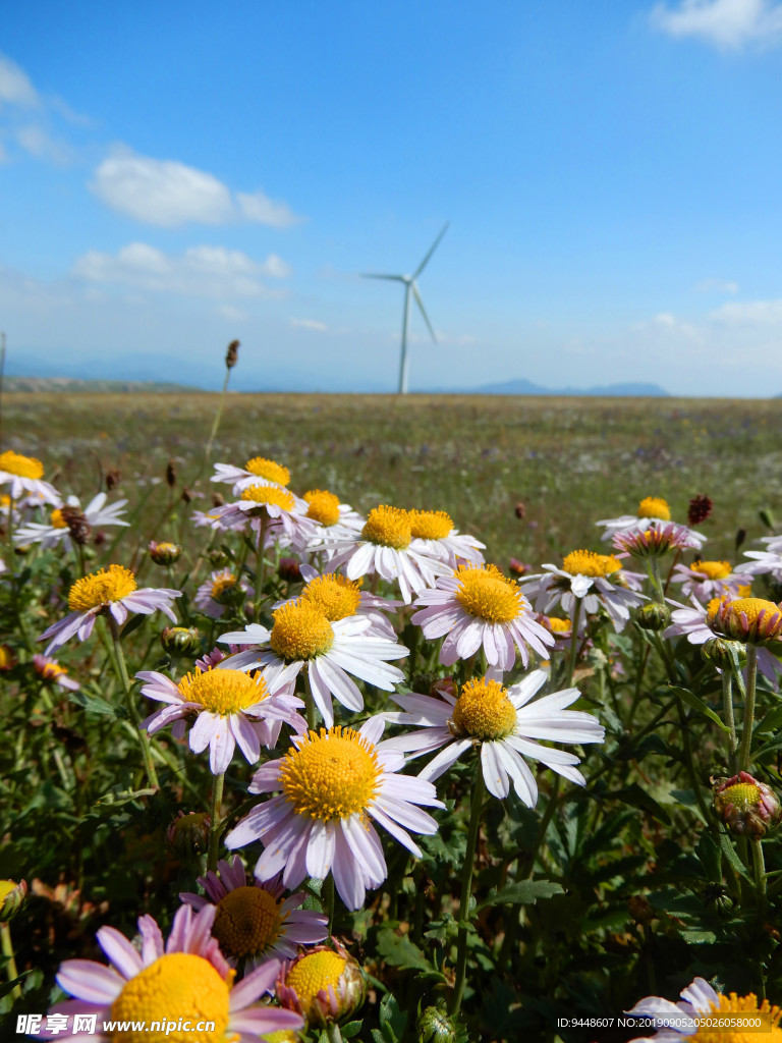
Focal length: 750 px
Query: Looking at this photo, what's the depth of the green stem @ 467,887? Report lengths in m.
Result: 0.186
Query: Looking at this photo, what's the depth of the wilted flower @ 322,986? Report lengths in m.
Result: 0.144
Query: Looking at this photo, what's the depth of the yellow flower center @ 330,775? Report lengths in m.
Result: 0.156
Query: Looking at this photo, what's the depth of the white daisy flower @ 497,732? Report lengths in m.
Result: 0.185
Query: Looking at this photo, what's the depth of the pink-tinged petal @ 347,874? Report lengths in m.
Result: 0.153
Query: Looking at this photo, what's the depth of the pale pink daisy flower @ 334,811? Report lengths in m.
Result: 0.156
